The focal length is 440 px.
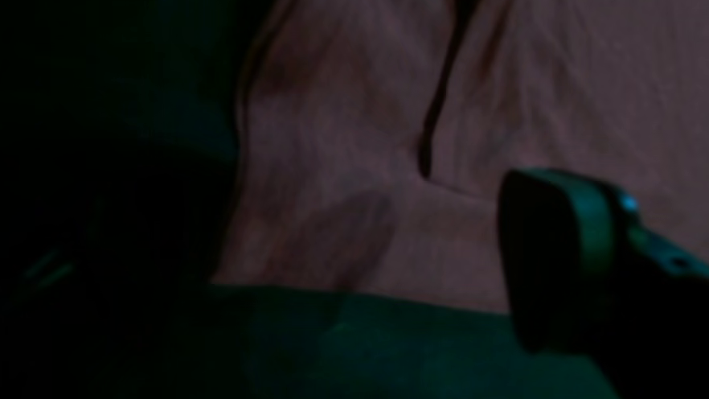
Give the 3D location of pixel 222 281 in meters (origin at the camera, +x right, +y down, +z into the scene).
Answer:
(-0.035, 0.022, 0.116)

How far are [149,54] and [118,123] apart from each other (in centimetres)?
1.8

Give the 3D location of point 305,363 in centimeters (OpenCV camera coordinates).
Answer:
(-1.6, 5.2, 13.7)

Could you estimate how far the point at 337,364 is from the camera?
14.6 centimetres

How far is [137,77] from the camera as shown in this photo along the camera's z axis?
0.101 m

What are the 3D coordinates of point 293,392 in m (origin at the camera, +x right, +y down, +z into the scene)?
(-0.020, 0.061, 0.136)

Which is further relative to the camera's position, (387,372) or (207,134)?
(387,372)

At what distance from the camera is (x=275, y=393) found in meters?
0.132

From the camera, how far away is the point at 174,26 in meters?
0.105

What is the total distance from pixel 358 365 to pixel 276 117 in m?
0.089

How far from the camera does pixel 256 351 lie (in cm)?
12.6

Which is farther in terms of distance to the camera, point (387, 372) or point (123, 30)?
point (387, 372)

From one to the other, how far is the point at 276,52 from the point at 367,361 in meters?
0.105

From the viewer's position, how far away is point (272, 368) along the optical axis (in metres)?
0.129

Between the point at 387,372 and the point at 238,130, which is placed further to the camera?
the point at 387,372

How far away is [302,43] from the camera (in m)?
0.119

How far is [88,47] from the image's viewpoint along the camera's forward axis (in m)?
0.096

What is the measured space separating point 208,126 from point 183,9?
0.028 meters

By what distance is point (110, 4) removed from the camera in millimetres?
97
